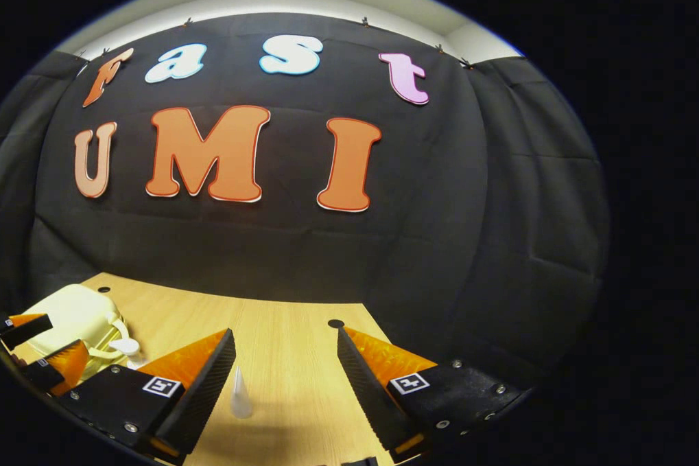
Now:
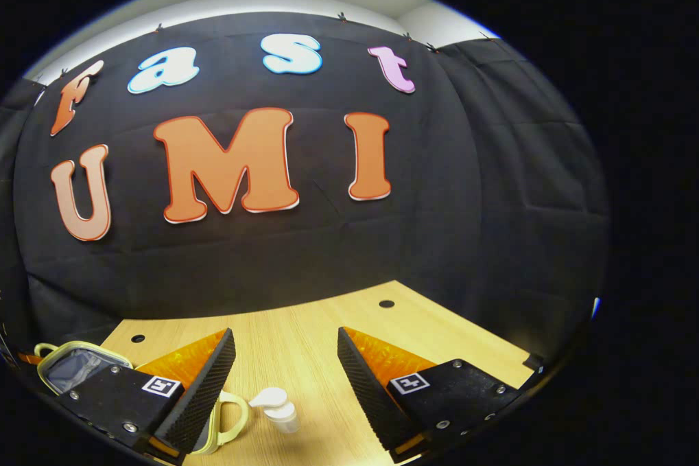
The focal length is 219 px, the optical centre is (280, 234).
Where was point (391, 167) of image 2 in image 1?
[374, 182]
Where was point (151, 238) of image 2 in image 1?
[134, 205]
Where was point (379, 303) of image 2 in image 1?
[329, 320]
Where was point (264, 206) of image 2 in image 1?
[227, 195]
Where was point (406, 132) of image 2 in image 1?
[404, 147]
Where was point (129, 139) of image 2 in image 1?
[134, 121]
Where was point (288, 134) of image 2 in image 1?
[262, 131]
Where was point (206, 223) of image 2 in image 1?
[178, 201]
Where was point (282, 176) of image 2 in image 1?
[249, 170]
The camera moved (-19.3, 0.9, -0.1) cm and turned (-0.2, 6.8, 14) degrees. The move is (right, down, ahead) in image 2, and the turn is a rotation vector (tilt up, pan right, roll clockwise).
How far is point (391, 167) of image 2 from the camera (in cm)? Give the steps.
Same point in image 1: (374, 182)
Lens distortion: too large to triangulate
Depth by eye ≈ 59.6 cm
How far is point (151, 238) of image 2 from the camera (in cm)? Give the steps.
Same point in image 1: (134, 205)
Lens distortion: too large to triangulate
Depth by eye ≈ 52.4 cm
